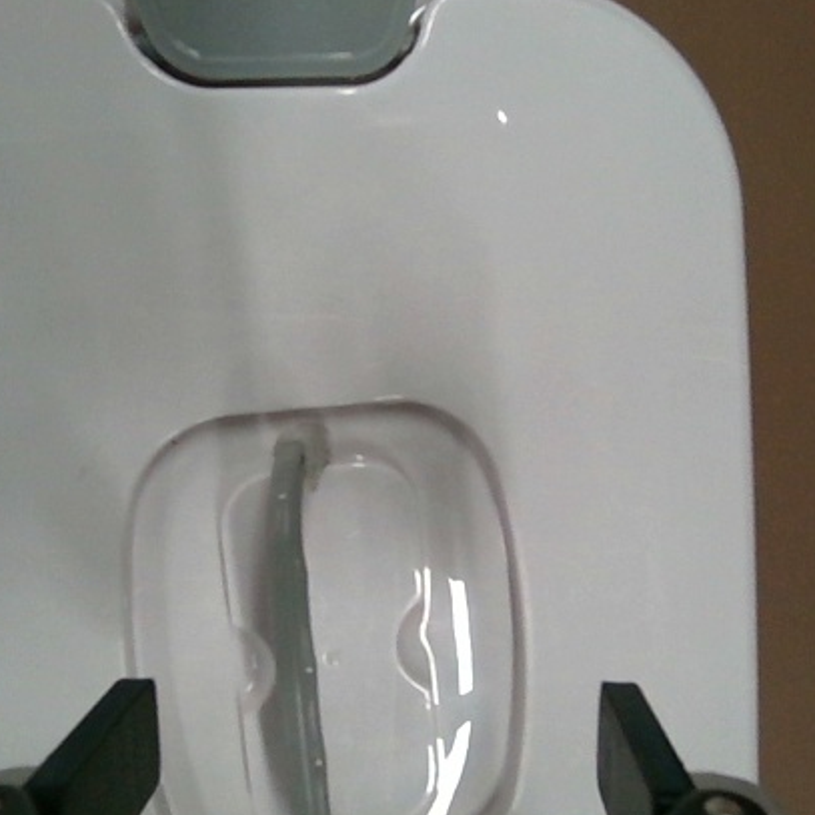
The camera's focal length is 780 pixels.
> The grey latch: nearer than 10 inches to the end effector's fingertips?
Yes.
